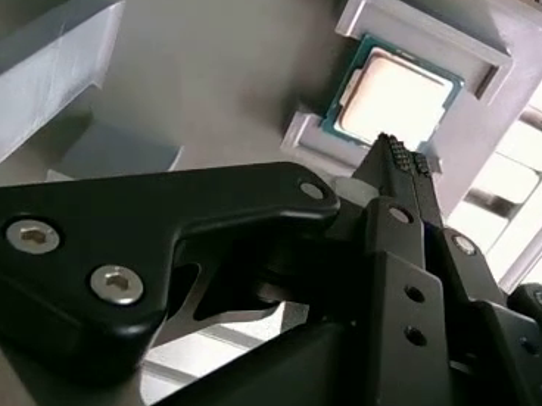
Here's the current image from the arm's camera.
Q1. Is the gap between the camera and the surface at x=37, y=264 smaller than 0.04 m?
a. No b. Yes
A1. a

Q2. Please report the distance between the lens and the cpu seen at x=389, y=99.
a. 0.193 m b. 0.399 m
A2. a

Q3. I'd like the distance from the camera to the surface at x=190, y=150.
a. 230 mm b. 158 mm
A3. a

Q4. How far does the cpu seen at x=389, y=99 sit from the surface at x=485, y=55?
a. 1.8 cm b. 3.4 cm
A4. b

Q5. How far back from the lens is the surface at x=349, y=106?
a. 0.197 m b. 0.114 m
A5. a

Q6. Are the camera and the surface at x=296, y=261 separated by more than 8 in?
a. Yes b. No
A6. b

